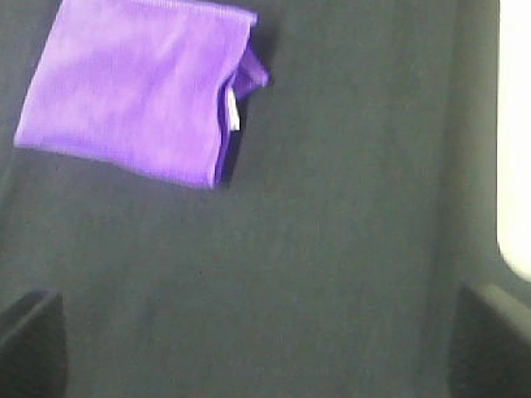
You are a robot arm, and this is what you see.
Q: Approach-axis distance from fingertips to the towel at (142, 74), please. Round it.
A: 40 centimeters
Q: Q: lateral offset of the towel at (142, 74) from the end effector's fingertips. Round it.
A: Left 8 centimeters
